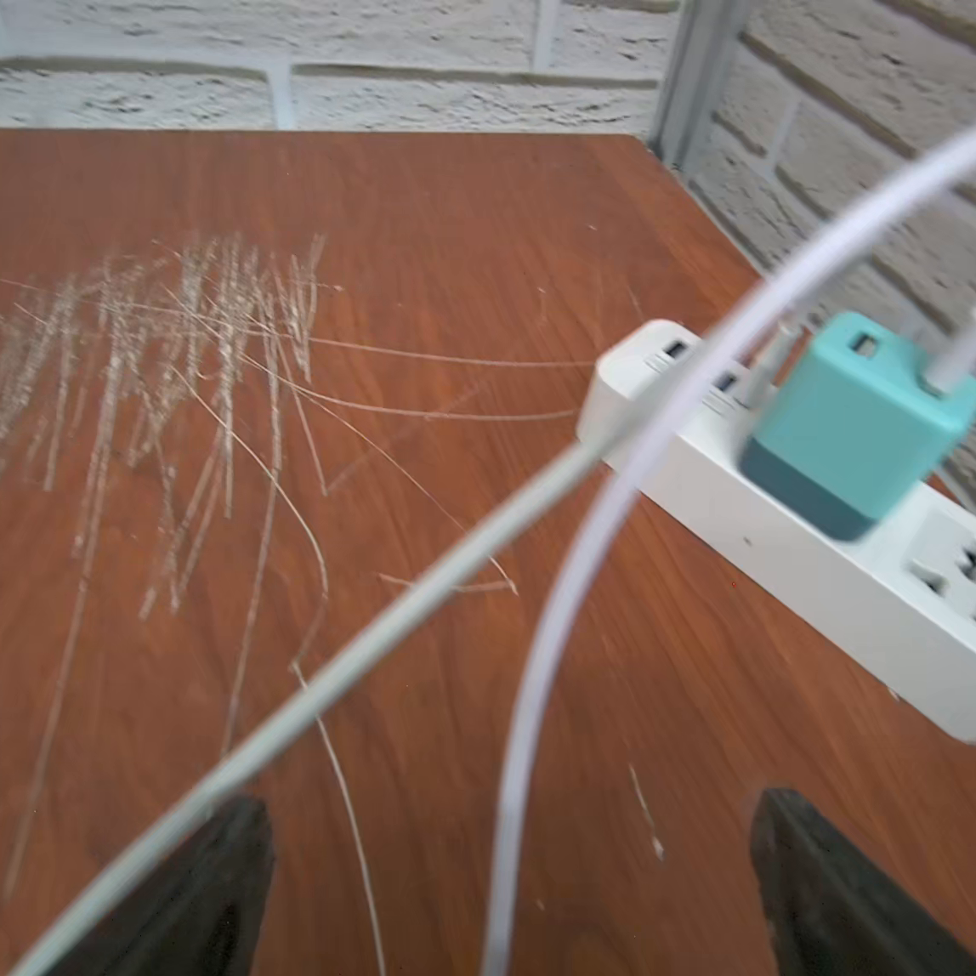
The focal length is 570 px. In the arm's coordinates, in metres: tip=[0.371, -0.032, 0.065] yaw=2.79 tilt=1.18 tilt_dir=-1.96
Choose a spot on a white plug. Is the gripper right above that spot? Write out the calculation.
White plug: pixel (933, 600)
Spot straight below the gripper: (496, 892)
Offset right in the image ≈ 0.123 m
Offset up in the image ≈ 0.065 m
Image right, in the arm's axes = (cos(yaw), sin(yaw)) = (cos(2.79), sin(2.79)) = (-0.939, 0.344)
Image up, in the arm's axes = (-sin(yaw), cos(yaw)) = (-0.344, -0.939)
Move = offset right · image right + offset up · image up = 0.123 · (-0.939, 0.344) + 0.065 · (-0.344, -0.939) = (-0.138, -0.019) m
New position = tip + move = (0.371, -0.032) + (-0.138, -0.019) = (0.233, -0.051) m
Distance to move = √((-0.138)² + (-0.019)²) = 0.139 m
Lined up (within 0.02 m)? 0.139 ≥ 0.02, so no
